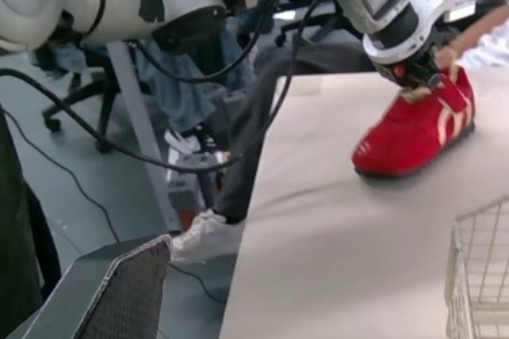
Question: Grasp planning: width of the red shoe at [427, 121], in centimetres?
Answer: The physical width of the red shoe at [427, 121] comes out to 6.6 cm.

